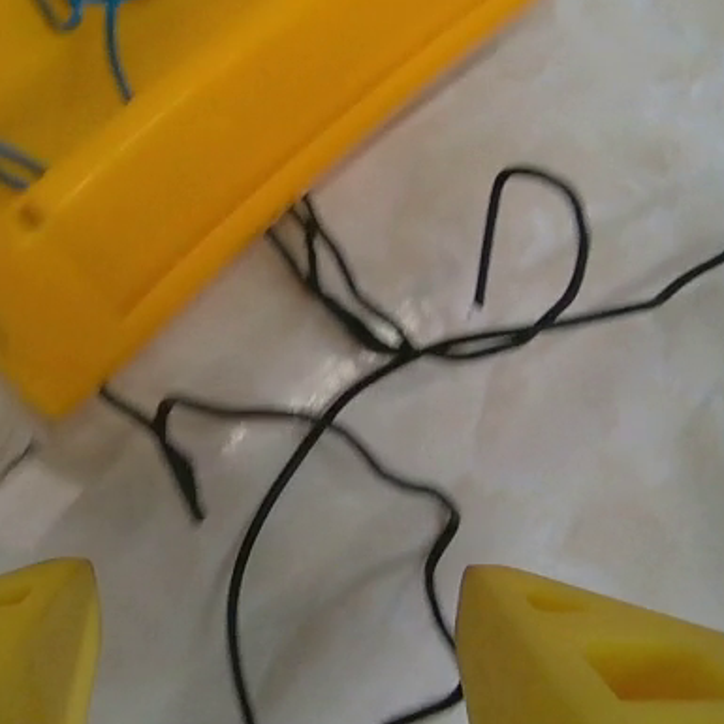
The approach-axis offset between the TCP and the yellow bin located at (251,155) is 3.1 cm.
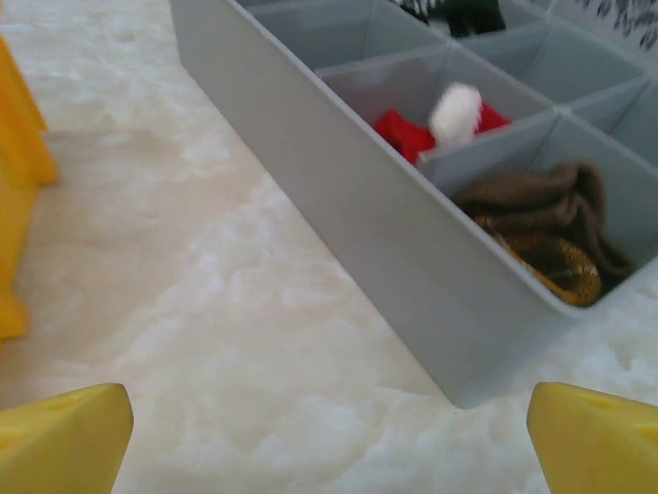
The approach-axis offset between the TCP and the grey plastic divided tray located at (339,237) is 10.2 cm.
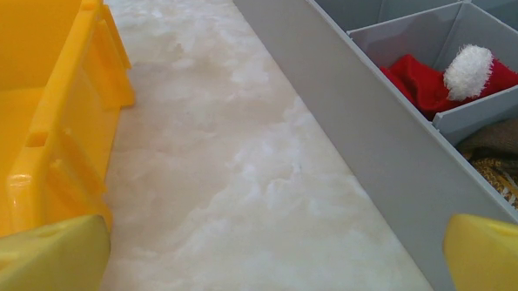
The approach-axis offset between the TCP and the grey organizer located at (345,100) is 9.3 cm.
